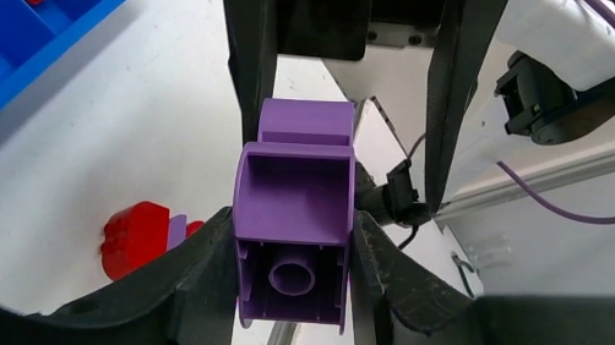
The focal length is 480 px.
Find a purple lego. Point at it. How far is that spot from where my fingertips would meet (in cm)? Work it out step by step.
Where the fingertips would meet: at (294, 220), depth ≈ 14.9 cm
Purple lego: at (294, 174), depth ≈ 14.4 cm
Forward = object depth − fingertip depth = 14.4 − 14.9 = -0.5 cm
Right of the fingertips ≈ 0.0 cm
Down from the fingertips ≈ -1.4 cm
Distance = √(forward² + right² + down²) = √((-0.5)² + 0.0² + (-1.4)²) = 1.5 cm
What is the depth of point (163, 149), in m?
0.480
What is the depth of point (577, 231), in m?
1.117
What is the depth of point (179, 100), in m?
0.522
